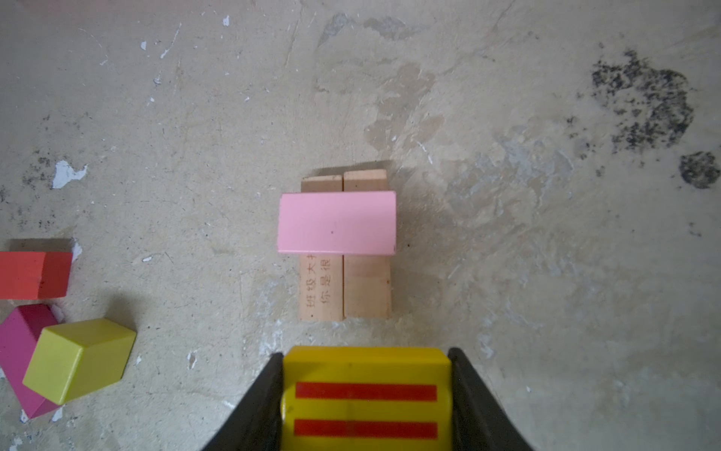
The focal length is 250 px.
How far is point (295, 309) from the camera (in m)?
0.152
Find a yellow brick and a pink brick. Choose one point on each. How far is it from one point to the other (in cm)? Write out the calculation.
Yellow brick: at (79, 360), depth ~ 13.6 cm
Pink brick: at (326, 223), depth ~ 12.5 cm
Gap in the image plane ~ 15.2 cm
Depth gap = 13.6 - 12.5 = 1.1 cm
Total distance = sqrt(gap in the image plane**2 + depth gap**2) = sqrt(15.2**2 + 1.1**2) = 15.2 cm
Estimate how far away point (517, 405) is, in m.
0.128
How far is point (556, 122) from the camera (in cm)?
14.6
